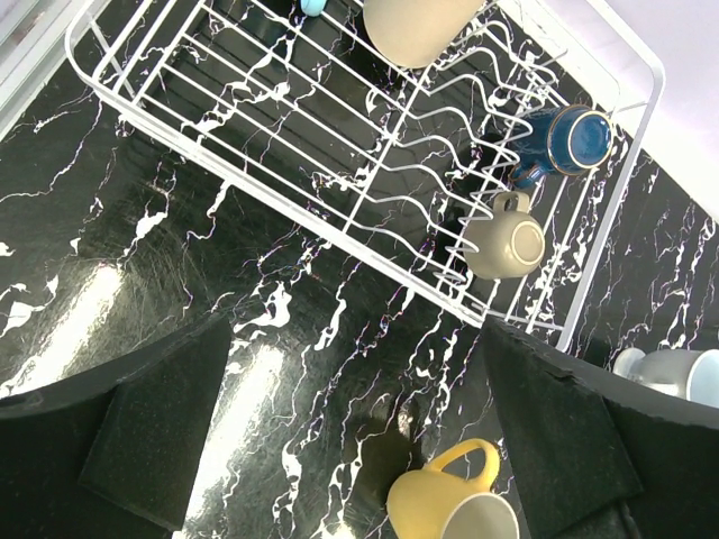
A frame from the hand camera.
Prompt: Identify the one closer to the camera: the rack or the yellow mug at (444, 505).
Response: yellow mug

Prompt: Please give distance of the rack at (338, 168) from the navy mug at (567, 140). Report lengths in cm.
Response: 20.6

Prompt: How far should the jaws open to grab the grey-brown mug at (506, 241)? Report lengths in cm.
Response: 7.3

